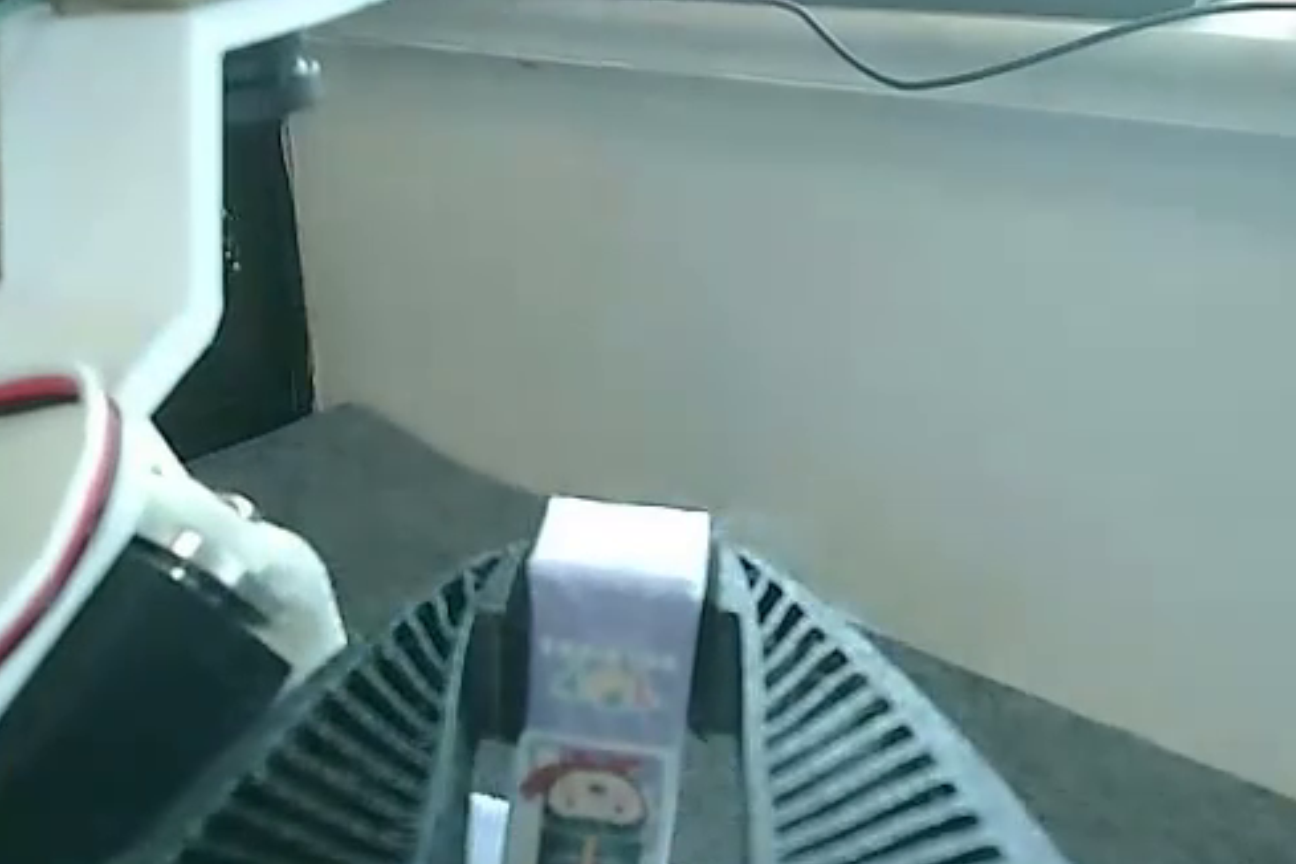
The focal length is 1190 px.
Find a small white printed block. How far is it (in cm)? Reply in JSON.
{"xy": [597, 748], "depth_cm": 11.5}
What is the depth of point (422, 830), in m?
0.09
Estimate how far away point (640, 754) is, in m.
0.12
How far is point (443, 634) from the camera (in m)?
0.11
